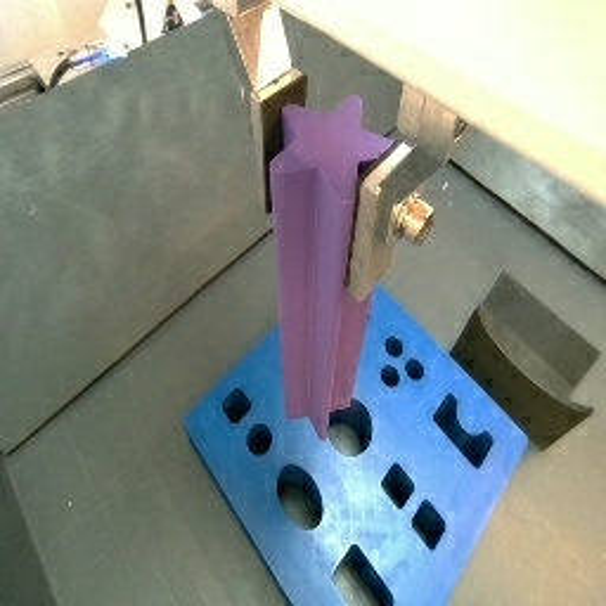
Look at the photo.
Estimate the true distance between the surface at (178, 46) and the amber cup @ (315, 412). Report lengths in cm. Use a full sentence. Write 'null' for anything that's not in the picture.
null
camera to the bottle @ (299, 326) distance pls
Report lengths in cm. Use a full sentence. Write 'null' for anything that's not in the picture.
null
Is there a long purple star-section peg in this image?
Yep
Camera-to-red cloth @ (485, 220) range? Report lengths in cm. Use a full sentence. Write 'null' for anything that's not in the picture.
null
